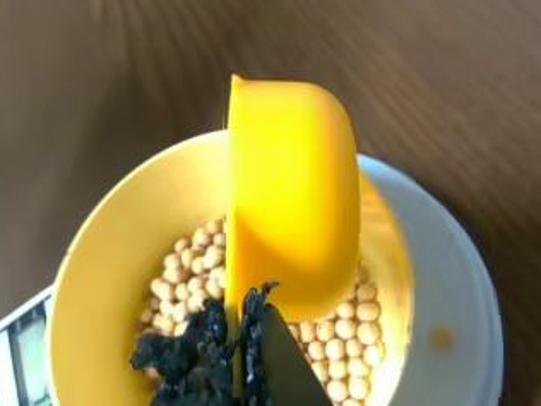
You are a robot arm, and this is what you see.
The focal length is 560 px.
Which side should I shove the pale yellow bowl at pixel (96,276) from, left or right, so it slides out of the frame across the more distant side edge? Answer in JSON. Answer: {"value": "left"}
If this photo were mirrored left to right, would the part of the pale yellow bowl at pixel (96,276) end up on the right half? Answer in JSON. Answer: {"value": "yes"}
